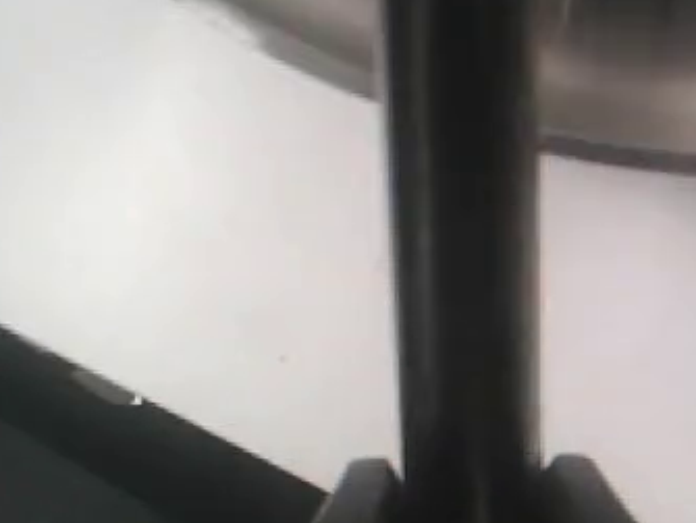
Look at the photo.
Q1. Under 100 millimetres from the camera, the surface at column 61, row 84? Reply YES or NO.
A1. NO

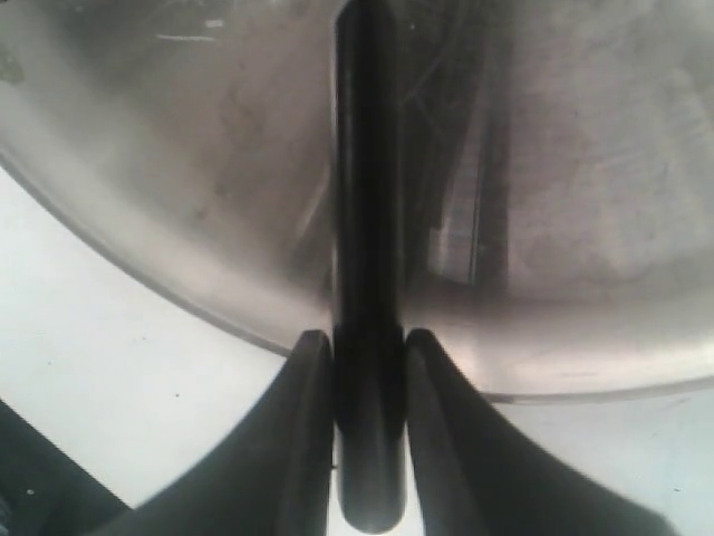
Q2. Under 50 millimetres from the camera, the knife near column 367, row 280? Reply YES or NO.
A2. NO

